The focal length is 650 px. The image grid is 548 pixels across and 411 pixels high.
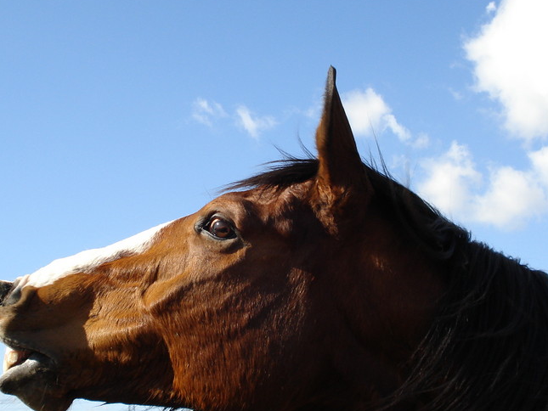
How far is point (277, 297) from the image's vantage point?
2377mm

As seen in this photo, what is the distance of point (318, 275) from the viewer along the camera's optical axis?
2.41m

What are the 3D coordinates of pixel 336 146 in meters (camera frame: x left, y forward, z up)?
(-0.23, 2.40, 0.21)

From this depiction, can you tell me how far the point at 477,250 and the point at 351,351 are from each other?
0.60 meters

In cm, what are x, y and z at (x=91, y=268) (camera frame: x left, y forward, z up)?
(76, 267, -26)

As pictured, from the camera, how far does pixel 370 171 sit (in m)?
2.57

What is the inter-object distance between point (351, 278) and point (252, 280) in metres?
0.36

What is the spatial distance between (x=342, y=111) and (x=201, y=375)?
3.59 ft

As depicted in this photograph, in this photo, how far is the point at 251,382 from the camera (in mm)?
2327

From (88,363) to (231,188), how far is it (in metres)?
0.94

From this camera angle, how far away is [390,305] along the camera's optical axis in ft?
7.67

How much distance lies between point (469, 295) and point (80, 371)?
1472 mm

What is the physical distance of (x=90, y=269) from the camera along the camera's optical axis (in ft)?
8.75

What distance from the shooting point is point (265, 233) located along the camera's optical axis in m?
2.51

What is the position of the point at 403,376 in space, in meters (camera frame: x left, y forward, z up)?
(-0.45, 2.30, -0.60)

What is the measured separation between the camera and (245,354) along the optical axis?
2.34 m

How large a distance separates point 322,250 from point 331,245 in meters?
0.04

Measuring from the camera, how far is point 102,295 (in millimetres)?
2581
